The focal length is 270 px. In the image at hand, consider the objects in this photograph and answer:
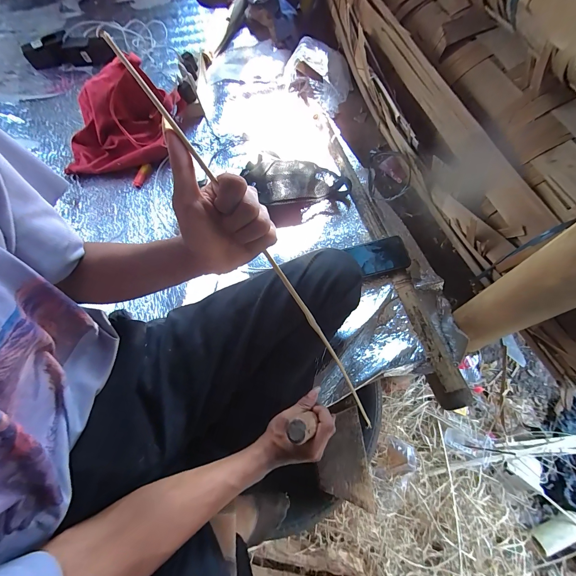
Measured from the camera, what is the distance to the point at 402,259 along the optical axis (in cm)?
59.1

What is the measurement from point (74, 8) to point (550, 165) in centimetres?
161.7

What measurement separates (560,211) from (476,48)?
36.8 centimetres

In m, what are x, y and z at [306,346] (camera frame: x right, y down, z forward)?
(0.029, 0.093, 0.436)

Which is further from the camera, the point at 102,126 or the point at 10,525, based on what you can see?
the point at 102,126

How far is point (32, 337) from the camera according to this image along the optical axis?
0.833 feet

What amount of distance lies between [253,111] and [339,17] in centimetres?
33.7

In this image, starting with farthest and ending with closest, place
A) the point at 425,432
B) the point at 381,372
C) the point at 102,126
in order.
the point at 425,432, the point at 102,126, the point at 381,372

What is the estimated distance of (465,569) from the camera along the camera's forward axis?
0.81 meters

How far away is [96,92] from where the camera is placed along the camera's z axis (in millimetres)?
655

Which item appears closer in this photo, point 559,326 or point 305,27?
point 559,326

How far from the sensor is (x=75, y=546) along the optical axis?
0.27 metres

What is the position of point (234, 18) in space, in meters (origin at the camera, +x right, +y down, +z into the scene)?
(-0.202, -1.023, 1.011)

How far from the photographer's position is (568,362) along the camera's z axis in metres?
0.44

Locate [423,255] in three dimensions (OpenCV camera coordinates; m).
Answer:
(0.314, -0.076, 0.627)

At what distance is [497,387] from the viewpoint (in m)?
1.07

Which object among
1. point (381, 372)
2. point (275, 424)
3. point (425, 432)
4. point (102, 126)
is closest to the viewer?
point (275, 424)

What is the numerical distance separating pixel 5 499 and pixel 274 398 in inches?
11.51

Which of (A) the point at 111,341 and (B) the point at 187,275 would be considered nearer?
(B) the point at 187,275

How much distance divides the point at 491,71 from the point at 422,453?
3.487ft

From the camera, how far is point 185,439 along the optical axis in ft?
1.30

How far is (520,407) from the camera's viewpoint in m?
1.03

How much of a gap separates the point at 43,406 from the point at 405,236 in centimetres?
68.0
